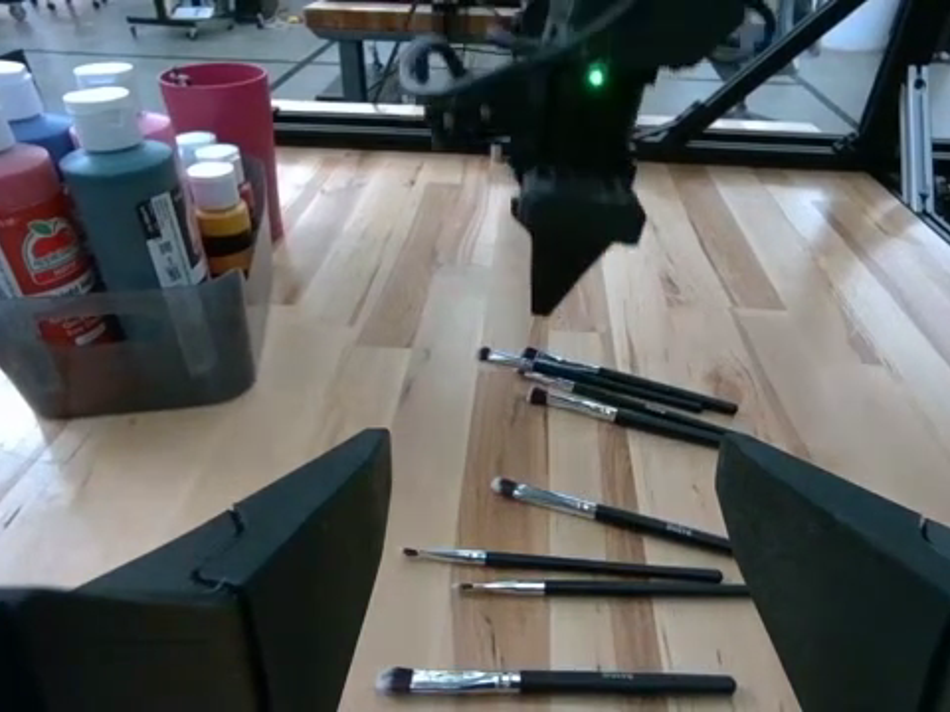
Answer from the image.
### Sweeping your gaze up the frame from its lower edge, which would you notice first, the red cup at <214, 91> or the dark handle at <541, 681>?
the dark handle

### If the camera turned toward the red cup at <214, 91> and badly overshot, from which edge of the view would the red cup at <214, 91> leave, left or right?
right

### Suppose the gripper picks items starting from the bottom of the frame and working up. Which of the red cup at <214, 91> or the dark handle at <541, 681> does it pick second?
the red cup

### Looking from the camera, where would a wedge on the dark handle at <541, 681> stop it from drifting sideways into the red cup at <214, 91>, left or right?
left

